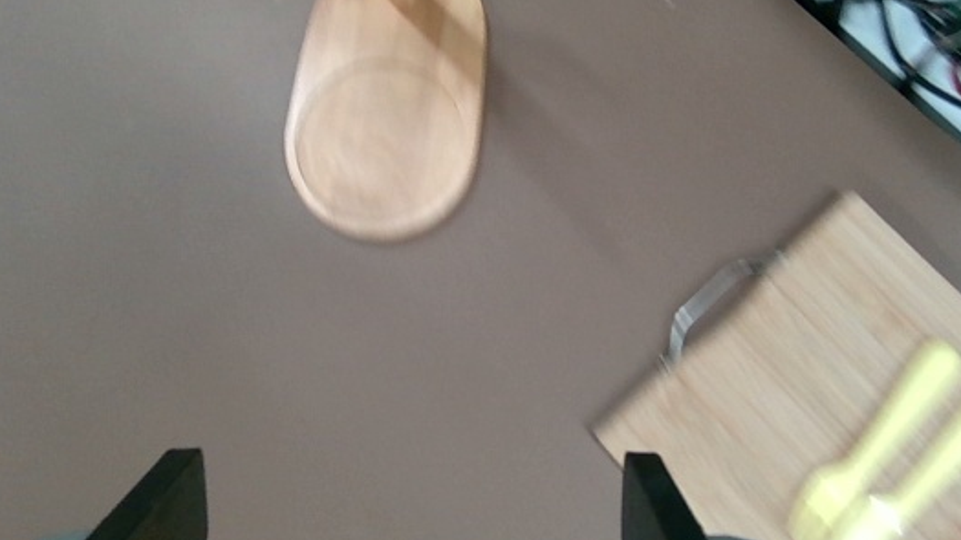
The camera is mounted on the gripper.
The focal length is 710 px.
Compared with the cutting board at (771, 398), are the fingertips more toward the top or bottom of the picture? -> bottom
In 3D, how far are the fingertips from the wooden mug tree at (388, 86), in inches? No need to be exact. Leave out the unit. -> 15
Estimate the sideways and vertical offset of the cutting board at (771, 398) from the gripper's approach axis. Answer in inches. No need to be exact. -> right: 8, then down: 3
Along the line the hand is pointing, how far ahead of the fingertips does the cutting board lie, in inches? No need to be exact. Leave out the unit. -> 11
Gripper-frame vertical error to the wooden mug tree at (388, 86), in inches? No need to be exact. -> up: 5
